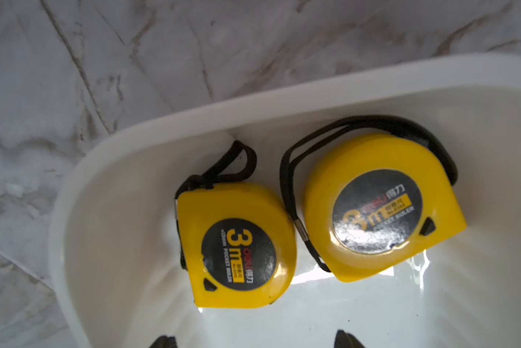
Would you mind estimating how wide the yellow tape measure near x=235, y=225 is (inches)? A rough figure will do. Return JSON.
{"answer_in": 2}
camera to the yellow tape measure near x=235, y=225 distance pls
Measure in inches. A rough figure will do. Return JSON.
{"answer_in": 4}
